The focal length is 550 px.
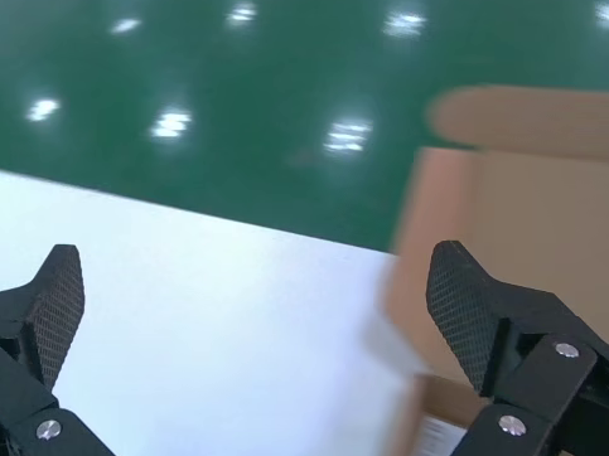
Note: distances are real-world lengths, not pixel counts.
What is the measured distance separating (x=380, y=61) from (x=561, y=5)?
519 mm

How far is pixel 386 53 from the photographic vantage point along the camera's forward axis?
1.723 m

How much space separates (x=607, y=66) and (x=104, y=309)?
1.449 meters

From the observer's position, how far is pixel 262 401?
1.519 ft

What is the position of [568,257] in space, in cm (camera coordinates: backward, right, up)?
(-39.5, 17.3, -2.0)

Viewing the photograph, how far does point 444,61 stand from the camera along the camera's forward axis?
5.399 ft

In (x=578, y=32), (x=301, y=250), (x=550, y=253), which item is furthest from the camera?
(x=578, y=32)

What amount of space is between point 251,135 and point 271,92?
0.187m

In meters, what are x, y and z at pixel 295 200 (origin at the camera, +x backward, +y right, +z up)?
(-1.440, -0.028, 0.070)

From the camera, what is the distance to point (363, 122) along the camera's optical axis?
1.563 m

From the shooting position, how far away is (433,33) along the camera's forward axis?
1.732m

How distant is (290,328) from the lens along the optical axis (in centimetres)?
50.3

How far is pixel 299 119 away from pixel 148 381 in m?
1.231

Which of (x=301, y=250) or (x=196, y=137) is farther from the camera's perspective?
(x=196, y=137)

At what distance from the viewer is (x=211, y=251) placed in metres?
0.566

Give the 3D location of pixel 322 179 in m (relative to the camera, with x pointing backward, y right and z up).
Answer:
(-1.469, 0.040, 0.128)

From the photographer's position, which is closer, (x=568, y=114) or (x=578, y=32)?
(x=568, y=114)

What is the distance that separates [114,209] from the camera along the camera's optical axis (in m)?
0.622

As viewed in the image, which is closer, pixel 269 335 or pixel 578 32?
pixel 269 335

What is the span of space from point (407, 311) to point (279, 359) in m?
0.160

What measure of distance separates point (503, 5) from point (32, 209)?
157.3 centimetres

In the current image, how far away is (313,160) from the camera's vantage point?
4.966 ft

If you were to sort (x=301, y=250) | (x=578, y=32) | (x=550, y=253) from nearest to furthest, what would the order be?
(x=550, y=253), (x=301, y=250), (x=578, y=32)
